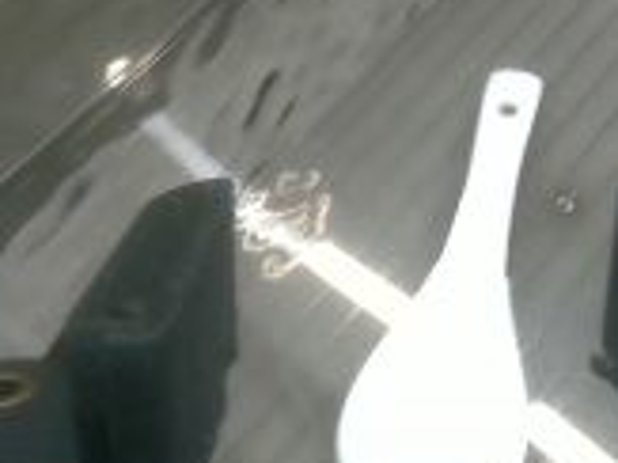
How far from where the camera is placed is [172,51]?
0.179m

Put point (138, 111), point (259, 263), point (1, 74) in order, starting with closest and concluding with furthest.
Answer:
point (138, 111) < point (1, 74) < point (259, 263)

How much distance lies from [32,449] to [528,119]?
0.188m

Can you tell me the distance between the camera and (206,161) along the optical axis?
21.6 centimetres

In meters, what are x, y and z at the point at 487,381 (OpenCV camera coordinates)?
(0.043, 0.035, 0.197)

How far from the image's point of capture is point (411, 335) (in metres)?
0.204

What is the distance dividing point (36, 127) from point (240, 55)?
0.067m

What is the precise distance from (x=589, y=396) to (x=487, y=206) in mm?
54

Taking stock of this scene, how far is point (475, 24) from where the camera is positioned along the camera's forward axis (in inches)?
10.09

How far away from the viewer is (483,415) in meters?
0.192

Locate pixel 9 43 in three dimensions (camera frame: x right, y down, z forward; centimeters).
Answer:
(-7.3, -4.6, 20.4)

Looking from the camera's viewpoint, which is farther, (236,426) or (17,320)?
(236,426)

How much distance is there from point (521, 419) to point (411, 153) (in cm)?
8.5

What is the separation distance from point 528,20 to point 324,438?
0.142m

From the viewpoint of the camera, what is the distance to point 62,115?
23.5cm

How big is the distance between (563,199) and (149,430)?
18.1 centimetres

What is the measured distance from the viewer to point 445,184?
23.6 centimetres

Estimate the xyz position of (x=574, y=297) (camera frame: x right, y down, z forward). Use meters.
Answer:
(0.071, 0.017, 0.217)

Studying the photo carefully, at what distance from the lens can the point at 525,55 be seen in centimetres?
25.0

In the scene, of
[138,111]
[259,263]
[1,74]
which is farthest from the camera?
[259,263]

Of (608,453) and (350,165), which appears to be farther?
(350,165)

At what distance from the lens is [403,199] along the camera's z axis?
23.6 centimetres

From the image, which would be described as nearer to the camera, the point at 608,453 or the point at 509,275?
the point at 608,453
